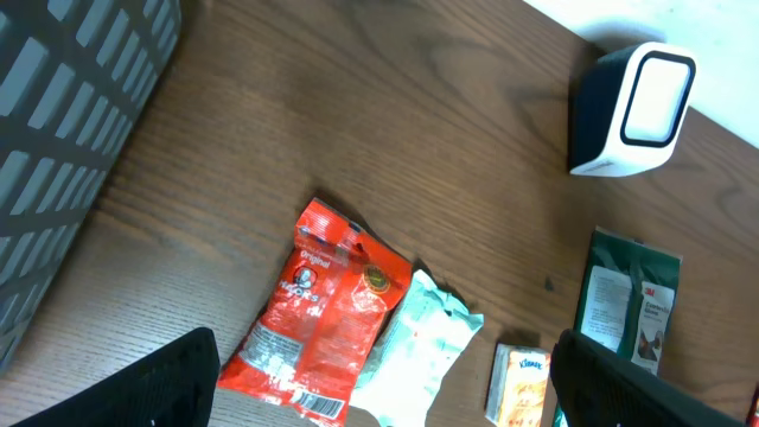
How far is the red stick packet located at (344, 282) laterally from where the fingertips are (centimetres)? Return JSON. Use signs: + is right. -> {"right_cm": -3}
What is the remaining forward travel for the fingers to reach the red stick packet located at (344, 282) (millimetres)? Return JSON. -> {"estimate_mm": 182}
